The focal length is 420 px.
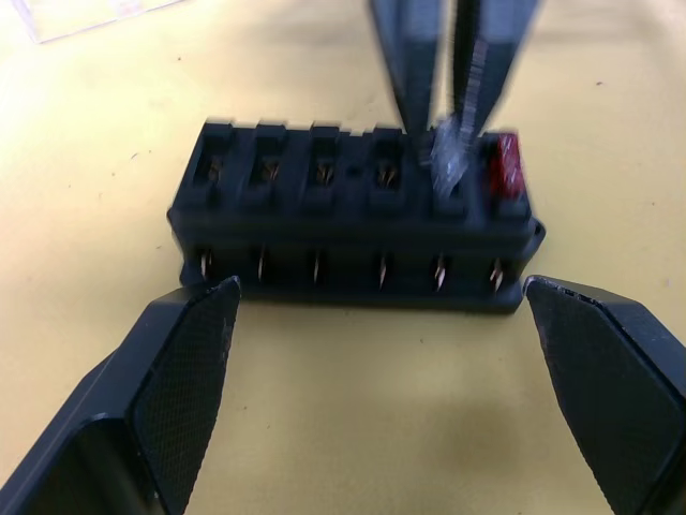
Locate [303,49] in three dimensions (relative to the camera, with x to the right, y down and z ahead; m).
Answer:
(-0.018, -0.092, 0.189)

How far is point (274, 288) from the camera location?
0.118 metres

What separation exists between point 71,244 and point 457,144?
0.124 m

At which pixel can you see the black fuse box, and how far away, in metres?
(354, 221), 0.104 metres

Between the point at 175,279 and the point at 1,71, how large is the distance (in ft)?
0.498

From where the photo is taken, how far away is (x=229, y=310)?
9.6 centimetres

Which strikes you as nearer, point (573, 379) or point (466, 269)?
point (573, 379)

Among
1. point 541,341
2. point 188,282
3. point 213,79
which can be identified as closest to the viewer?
point 541,341

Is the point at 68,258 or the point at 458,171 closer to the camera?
the point at 458,171

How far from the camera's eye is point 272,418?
104mm

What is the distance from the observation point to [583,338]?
0.077 m

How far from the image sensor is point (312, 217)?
10.5 cm

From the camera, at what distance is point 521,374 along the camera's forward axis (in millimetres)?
107

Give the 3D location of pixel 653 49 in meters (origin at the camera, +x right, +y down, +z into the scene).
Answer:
(0.128, -0.085, 0.174)

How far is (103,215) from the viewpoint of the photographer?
0.143m

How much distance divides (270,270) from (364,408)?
4.4cm

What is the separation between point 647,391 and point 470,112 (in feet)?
0.214

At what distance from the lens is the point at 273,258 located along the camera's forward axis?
114 mm
